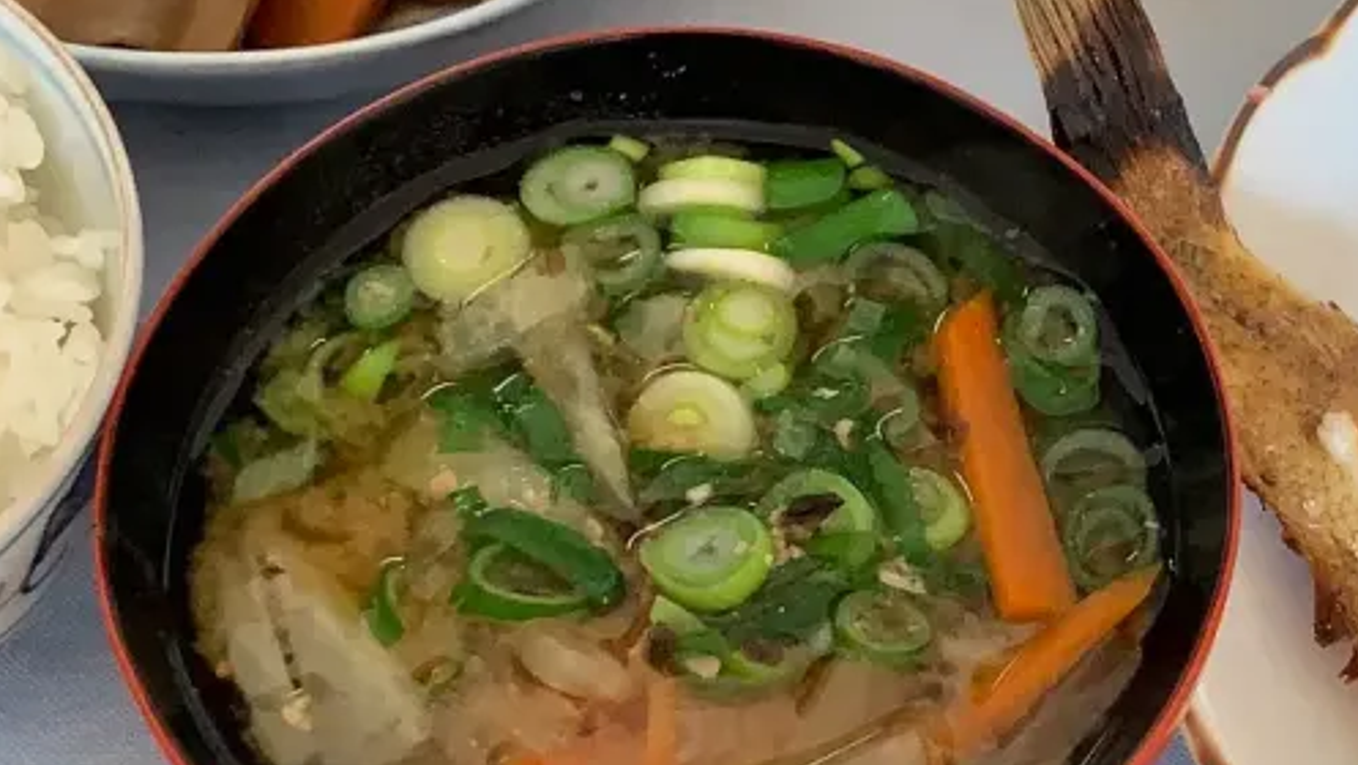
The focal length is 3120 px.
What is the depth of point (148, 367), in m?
0.327
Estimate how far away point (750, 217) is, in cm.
35.7
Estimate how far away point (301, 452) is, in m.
0.338
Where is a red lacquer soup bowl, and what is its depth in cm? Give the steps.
Pixel: (485, 154)
Edges: (107, 479), (1230, 449)
Apparent size = √((1230 − 107)² + (479 − 449)²) = 1123 px
True size ≈ 12.1 cm
Depth = focal length × true size / apparent size = 3120 × 12.1 / 1123 = 33.6 cm
